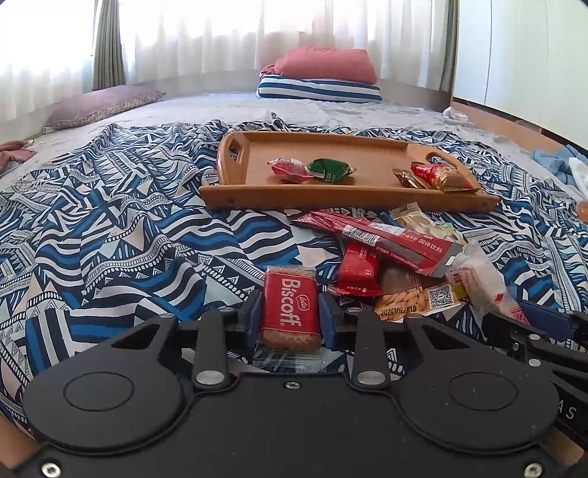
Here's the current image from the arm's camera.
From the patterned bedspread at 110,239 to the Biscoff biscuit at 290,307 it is 7 inches.
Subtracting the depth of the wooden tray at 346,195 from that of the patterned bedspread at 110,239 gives -3 inches.
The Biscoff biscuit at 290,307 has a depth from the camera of 5 inches.
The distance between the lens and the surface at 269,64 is 57 inches.
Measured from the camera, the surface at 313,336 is 5 inches away.
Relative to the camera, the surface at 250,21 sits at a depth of 51 inches.
